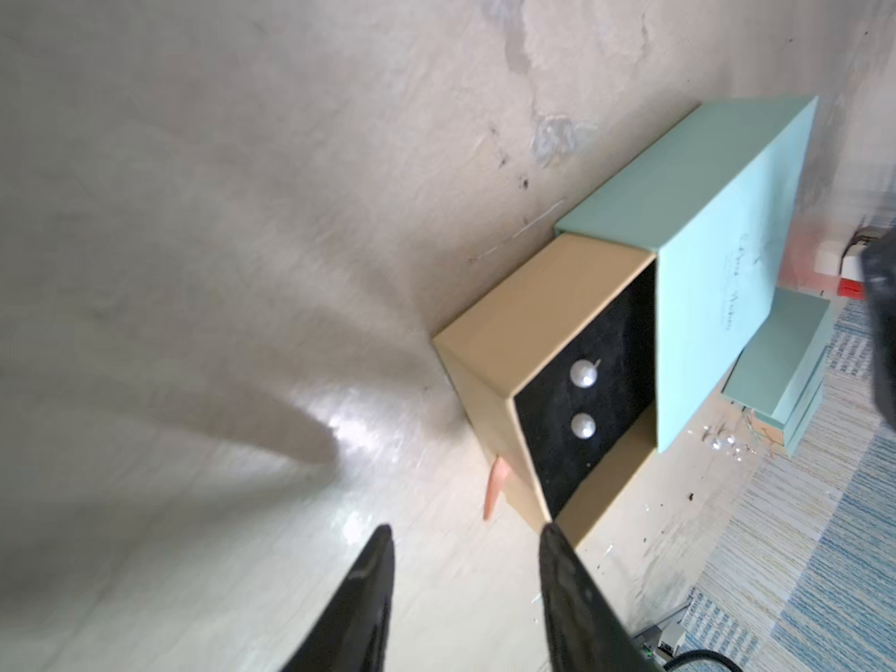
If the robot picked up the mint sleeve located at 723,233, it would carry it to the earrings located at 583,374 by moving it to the left in the frame.
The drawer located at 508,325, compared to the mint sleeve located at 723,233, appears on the left side in the image.
